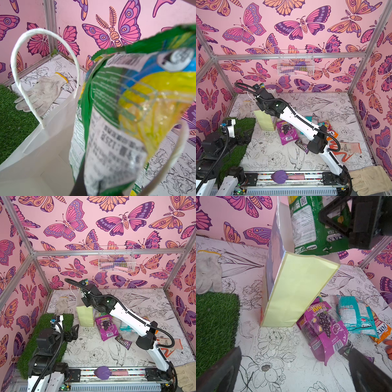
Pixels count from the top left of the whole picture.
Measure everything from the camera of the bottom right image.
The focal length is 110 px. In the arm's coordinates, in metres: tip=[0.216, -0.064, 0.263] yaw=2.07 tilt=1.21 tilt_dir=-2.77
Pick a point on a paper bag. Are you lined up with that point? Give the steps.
Paper bag: at (296, 291)
Where the gripper would land if lowered straight down: (259, 382)
Gap right in the image ~ 0.030 m
Gap up in the image ~ 0.130 m
Image right, in the arm's axes = (cos(yaw), sin(yaw)) = (cos(2.07), sin(2.07)) = (-0.479, 0.878)
Image up, in the arm's axes = (-sin(yaw), cos(yaw)) = (-0.878, -0.479)
Move = gap right * image right + gap up * image up = 0.030 * (-0.479, 0.878) + 0.130 * (-0.878, -0.479) = (-0.129, -0.036) m
New position = tip + move = (0.216, -0.064) + (-0.129, -0.036) = (0.087, -0.100) m
Distance to move = sqrt((-0.129)**2 + (-0.036)**2) = 0.134 m
Lined up (within 0.02 m)? 0.134 >= 0.02, so no
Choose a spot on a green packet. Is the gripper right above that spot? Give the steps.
Green packet: at (309, 224)
Where the gripper would land if lowered straight down: (259, 382)
Gap right in the image ~ 0.021 m
Gap up in the image ~ 0.200 m
Image right, in the arm's axes = (cos(yaw), sin(yaw)) = (cos(2.07), sin(2.07)) = (-0.479, 0.878)
Image up, in the arm's axes = (-sin(yaw), cos(yaw)) = (-0.878, -0.479)
Move = gap right * image right + gap up * image up = 0.021 * (-0.479, 0.878) + 0.200 * (-0.878, -0.479) = (-0.186, -0.077) m
New position = tip + move = (0.216, -0.064) + (-0.186, -0.077) = (0.030, -0.141) m
Distance to move = sqrt((-0.186)**2 + (-0.077)**2) = 0.201 m
Lined up (within 0.02 m)? 0.201 >= 0.02, so no
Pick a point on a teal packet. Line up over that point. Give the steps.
Teal packet: at (355, 313)
Where the gripper would land if lowered straight down: (259, 382)
Gap right in the image ~ 0.341 m
Gap up in the image ~ 0.212 m
Image right, in the arm's axes = (cos(yaw), sin(yaw)) = (cos(2.07), sin(2.07)) = (-0.479, 0.878)
Image up, in the arm's axes = (-sin(yaw), cos(yaw)) = (-0.878, -0.479)
Move = gap right * image right + gap up * image up = 0.341 * (-0.479, 0.878) + 0.212 * (-0.878, -0.479) = (-0.349, 0.198) m
New position = tip + move = (0.216, -0.064) + (-0.349, 0.198) = (-0.133, 0.134) m
Distance to move = sqrt((-0.349)**2 + 0.198**2) = 0.401 m
Lined up to begin with (within 0.02 m)? 0.401 >= 0.02, so no
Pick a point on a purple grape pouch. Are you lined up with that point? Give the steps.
Purple grape pouch: at (323, 330)
Where the gripper would land if lowered straight down: (259, 382)
Gap right in the image ~ 0.168 m
Gap up in the image ~ 0.119 m
Image right, in the arm's axes = (cos(yaw), sin(yaw)) = (cos(2.07), sin(2.07)) = (-0.479, 0.878)
Image up, in the arm's axes = (-sin(yaw), cos(yaw)) = (-0.878, -0.479)
Move = gap right * image right + gap up * image up = 0.168 * (-0.479, 0.878) + 0.119 * (-0.878, -0.479) = (-0.185, 0.091) m
New position = tip + move = (0.216, -0.064) + (-0.185, 0.091) = (0.031, 0.027) m
Distance to move = sqrt((-0.185)**2 + 0.091**2) = 0.206 m
Lined up (within 0.02 m)? 0.206 >= 0.02, so no
